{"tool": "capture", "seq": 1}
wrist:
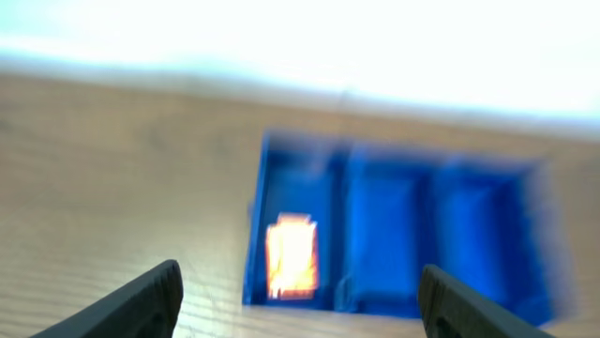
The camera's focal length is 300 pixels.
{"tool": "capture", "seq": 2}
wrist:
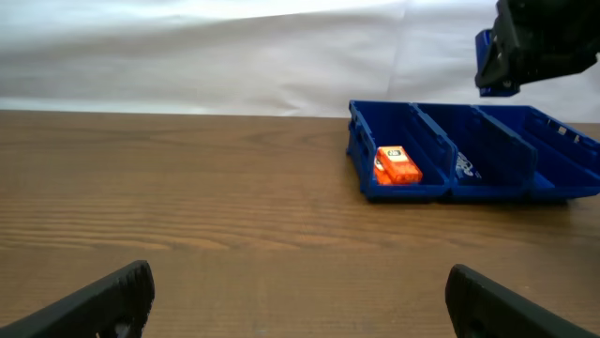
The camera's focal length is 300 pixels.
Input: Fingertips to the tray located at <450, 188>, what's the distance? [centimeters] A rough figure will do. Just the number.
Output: 33
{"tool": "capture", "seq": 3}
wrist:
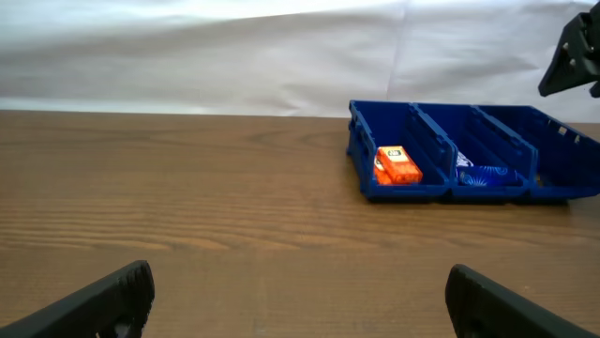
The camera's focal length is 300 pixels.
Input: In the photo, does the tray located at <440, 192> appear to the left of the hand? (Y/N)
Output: N
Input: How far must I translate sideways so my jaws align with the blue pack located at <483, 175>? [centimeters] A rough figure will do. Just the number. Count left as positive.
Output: -22
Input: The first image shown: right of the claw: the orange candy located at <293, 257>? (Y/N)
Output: N
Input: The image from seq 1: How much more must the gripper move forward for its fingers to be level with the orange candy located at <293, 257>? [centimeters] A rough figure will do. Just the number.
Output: 20
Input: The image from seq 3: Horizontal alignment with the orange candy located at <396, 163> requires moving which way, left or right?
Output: right
